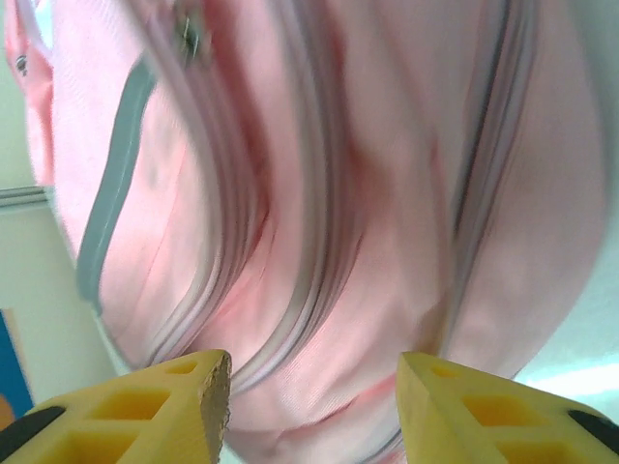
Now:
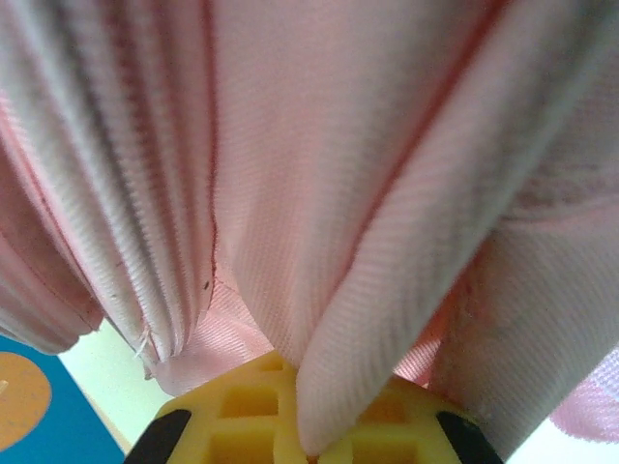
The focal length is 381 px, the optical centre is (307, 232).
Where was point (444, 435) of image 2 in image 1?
on the gripper
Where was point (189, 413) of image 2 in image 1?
on the gripper
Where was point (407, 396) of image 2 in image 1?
on the gripper
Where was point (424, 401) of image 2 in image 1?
on the gripper
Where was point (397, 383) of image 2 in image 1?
on the gripper
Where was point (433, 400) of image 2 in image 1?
on the gripper
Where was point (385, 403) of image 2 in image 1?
on the gripper
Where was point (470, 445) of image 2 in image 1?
on the gripper
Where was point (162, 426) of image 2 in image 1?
on the gripper
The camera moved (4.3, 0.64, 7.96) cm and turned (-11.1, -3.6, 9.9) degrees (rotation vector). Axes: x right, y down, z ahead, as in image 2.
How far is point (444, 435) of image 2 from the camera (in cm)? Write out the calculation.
Match in image 1: it moves with the camera, so can't triangulate
Depth by eye ≈ 5.7 cm
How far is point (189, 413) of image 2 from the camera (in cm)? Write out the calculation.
Match in image 1: it moves with the camera, so can't triangulate
Depth by eye ≈ 6.3 cm
